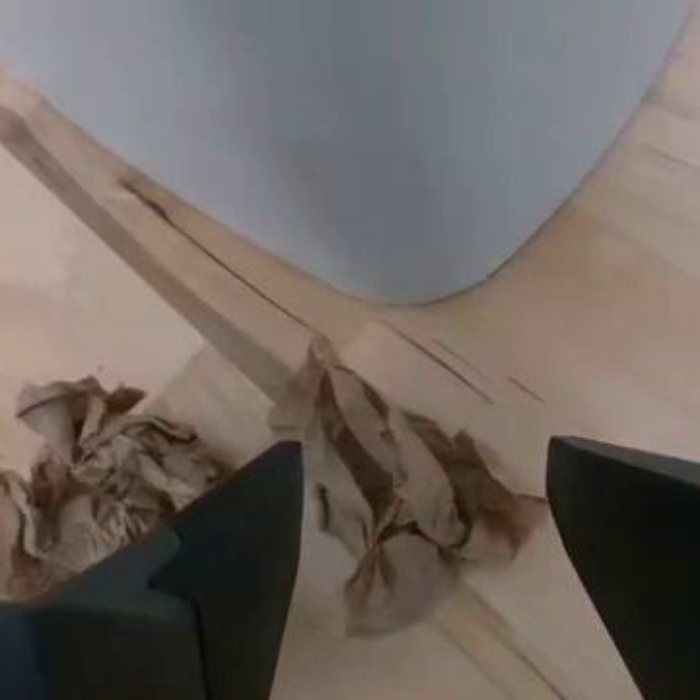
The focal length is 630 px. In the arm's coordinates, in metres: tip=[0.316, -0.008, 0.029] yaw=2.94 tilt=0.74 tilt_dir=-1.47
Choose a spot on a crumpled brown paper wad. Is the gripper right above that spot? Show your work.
Crumpled brown paper wad: pixel (391, 485)
Where the gripper would land: (450, 486)
Gap right in the image ~ -0.013 m
Gap up in the image ~ 0.000 m
Image right, in the arm's axes = (cos(yaw), sin(yaw)) = (cos(2.94), sin(2.94)) = (-0.980, 0.200)
Image up, in the arm's axes = (-sin(yaw), cos(yaw)) = (-0.200, -0.980)
Move = gap right * image right + gap up * image up = -0.013 * (-0.980, 0.200) + 0.000 * (-0.200, -0.980) = (0.013, -0.003) m
New position = tip + move = (0.316, -0.008) + (0.013, -0.003) = (0.329, -0.011) m
Length of the move = sqrt(0.013**2 + (-0.003)**2) = 0.013 m
Lined up (within 0.02 m)? 0.013 < 0.02, so yes
